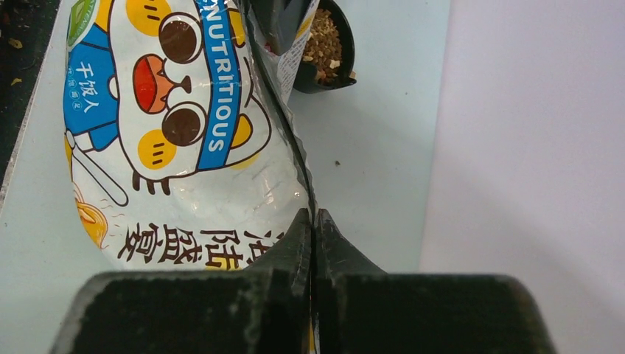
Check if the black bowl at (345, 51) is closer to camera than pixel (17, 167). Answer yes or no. No
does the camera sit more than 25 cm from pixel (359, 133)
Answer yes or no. Yes
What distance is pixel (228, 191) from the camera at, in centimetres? 17.2 cm
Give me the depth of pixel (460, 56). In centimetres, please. 76.1 cm
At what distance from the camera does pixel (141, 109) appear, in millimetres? 187 mm
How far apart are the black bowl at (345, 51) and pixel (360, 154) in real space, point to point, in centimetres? 18.1 cm
